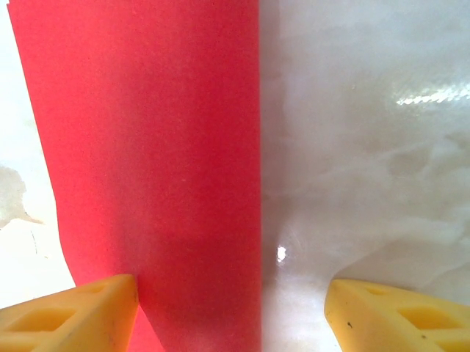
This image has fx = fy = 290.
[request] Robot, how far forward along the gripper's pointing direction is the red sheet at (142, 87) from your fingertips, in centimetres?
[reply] 1.6 cm
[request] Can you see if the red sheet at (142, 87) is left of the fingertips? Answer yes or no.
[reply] Yes
